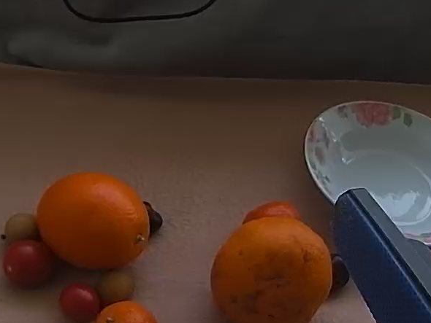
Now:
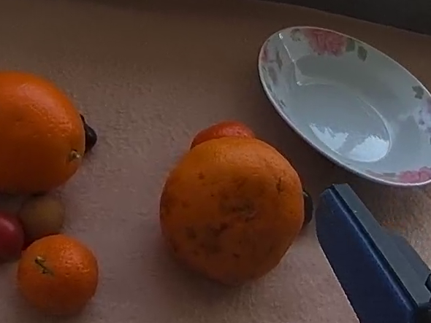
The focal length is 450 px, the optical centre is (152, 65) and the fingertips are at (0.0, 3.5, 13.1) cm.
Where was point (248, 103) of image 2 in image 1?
[297, 181]
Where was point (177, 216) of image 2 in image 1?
[221, 285]
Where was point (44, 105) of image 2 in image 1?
[113, 199]
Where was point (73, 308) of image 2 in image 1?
out of view
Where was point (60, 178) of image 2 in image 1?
[130, 256]
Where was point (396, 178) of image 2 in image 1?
out of view
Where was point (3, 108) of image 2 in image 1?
[80, 203]
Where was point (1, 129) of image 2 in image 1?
[79, 219]
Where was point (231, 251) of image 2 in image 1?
[266, 312]
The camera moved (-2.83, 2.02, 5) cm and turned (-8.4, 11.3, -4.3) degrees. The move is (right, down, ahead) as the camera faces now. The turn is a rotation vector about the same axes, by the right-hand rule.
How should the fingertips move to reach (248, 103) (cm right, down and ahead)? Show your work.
Same point in image 1: (297, 181)
Lens distortion: too large to triangulate
Estimated depth ≈ 33.9 cm
Right of the camera ≈ 7.4 cm
Down from the camera ≈ 2.9 cm
From the fingertips = (right, down, depth) - fingertips = (7.4, 2.9, 33.9) - (0.0, 3.5, 13.1) = (7.4, -0.6, 20.8) cm
If I closed now, would that point be between the fingertips? no
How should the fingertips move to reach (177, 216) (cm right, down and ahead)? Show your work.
Same point in image 1: (221, 285)
Lens distortion: too large to triangulate
Estimated depth ≈ 20.6 cm
Right of the camera ≈ 1.2 cm
Down from the camera ≈ 7.3 cm
From the fingertips = (right, down, depth) - fingertips = (1.2, 7.3, 20.6) - (0.0, 3.5, 13.1) = (1.2, 3.8, 7.5) cm
If I closed now, would that point be between the fingertips? no
